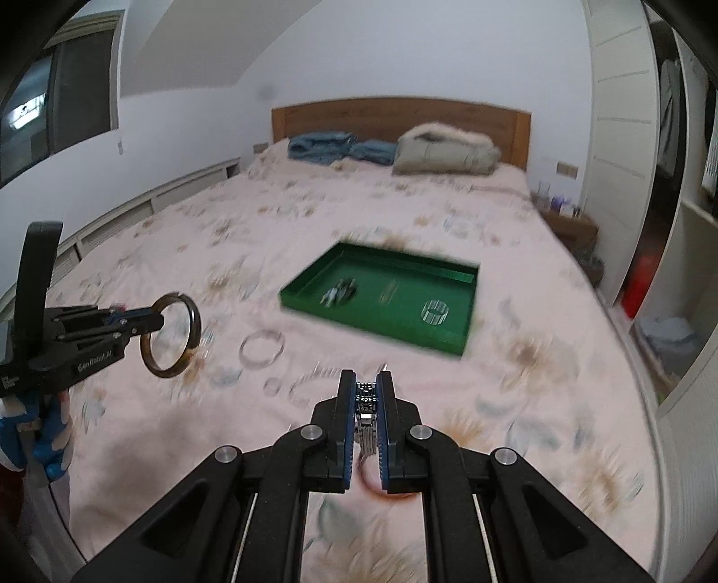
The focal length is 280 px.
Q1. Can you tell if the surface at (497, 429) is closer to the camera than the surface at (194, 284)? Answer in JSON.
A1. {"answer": true}

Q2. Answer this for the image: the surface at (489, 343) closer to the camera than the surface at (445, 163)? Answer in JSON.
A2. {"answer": true}

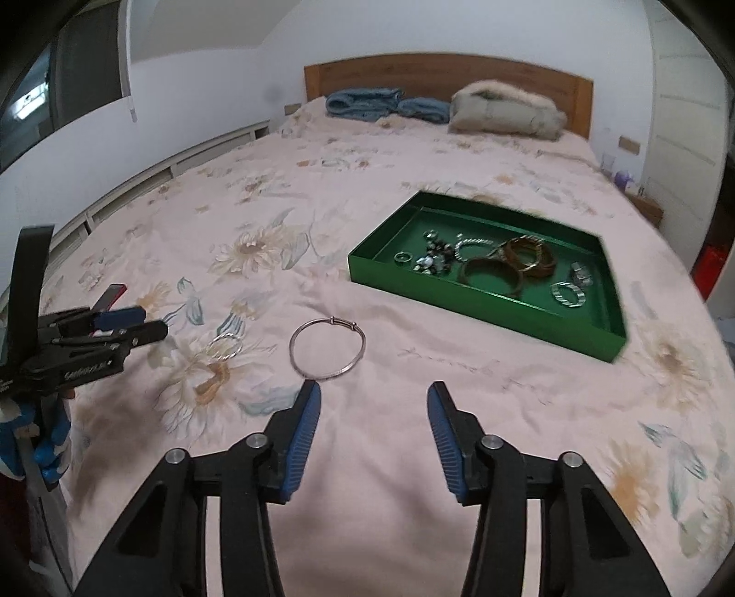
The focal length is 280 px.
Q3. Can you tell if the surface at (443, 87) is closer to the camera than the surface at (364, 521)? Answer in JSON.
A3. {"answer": false}

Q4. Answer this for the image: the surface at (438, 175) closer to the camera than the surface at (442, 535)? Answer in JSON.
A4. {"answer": false}

